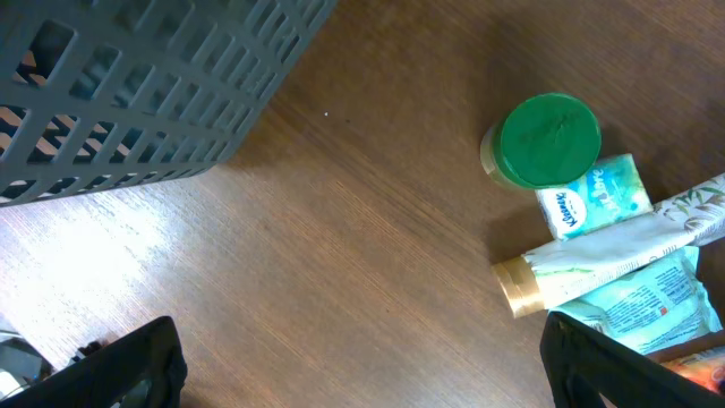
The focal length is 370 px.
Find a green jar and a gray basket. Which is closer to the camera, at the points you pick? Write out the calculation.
Green jar: at (539, 147), depth ≈ 25.2 cm
Gray basket: at (139, 84), depth ≈ 18.5 cm
Compare the depths: 18.5 < 25.2
Closer: gray basket
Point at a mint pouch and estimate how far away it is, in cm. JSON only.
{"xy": [603, 198], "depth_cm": 29.7}
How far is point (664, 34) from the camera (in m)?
0.314
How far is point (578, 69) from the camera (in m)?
0.325
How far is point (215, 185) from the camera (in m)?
0.379
